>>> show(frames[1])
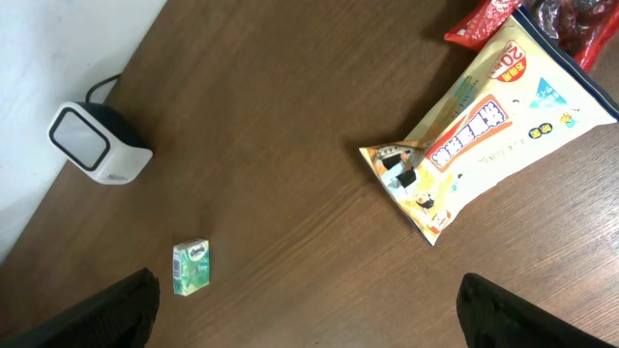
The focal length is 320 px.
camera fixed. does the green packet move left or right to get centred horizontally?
right
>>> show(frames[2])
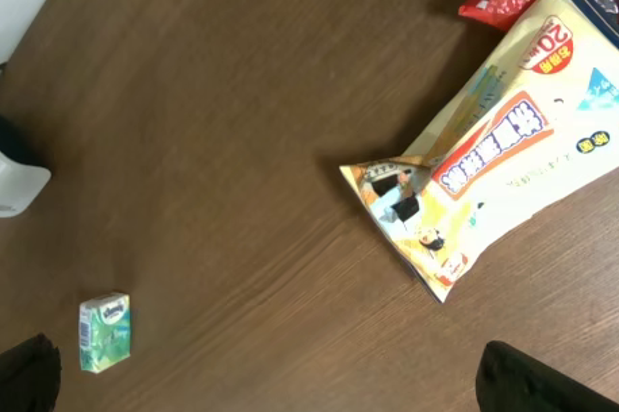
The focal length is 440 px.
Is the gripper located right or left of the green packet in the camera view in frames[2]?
right
